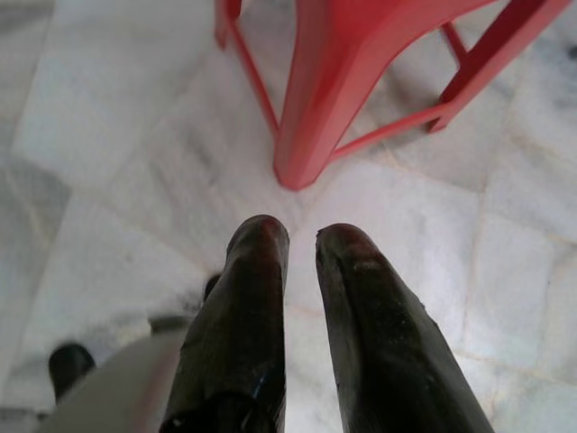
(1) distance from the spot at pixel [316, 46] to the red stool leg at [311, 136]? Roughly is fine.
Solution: 0.15 m
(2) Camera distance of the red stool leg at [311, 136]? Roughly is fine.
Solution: 0.41 m
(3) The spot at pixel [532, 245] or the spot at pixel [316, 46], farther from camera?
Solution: the spot at pixel [532, 245]
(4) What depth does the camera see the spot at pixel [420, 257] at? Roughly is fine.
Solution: 0.66 m
